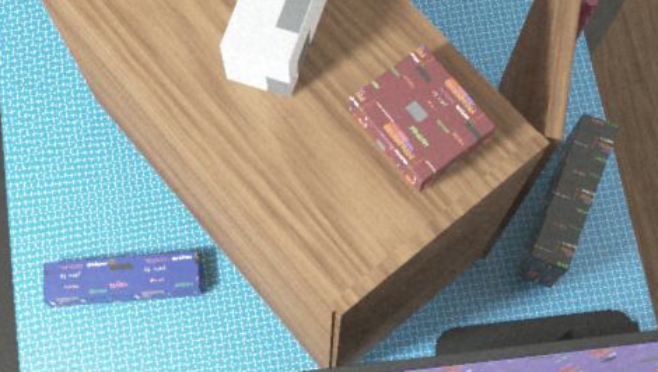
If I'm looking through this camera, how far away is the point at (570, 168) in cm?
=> 114.7
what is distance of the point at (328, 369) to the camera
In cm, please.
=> 75.6
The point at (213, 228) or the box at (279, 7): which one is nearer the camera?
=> box at (279, 7)
